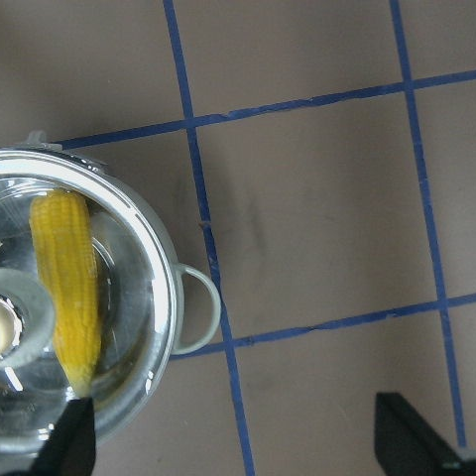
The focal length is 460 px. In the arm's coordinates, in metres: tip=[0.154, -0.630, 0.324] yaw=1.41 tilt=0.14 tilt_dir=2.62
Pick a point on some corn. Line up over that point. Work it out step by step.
Corn: pixel (59, 215)
Spot straight below the gripper: (196, 304)
Offset right in the image: about -0.113 m
Offset up in the image: about 0.087 m
Image right, in the arm's axes = (cos(yaw), sin(yaw)) = (cos(1.41), sin(1.41)) = (0.160, 0.987)
Image up, in the arm's axes = (-sin(yaw), cos(yaw)) = (-0.987, 0.160)
Move = offset right * image right + offset up * image up = -0.113 * (0.160, 0.987) + 0.087 * (-0.987, 0.160) = (-0.104, -0.098) m
New position = tip + move = (0.154, -0.630) + (-0.104, -0.098) = (0.050, -0.728) m
Length of the move = sqrt((-0.104)^2 + (-0.098)^2) = 0.143 m
Lined up before the move (within 0.02 m)? 0.143 >= 0.02, so no
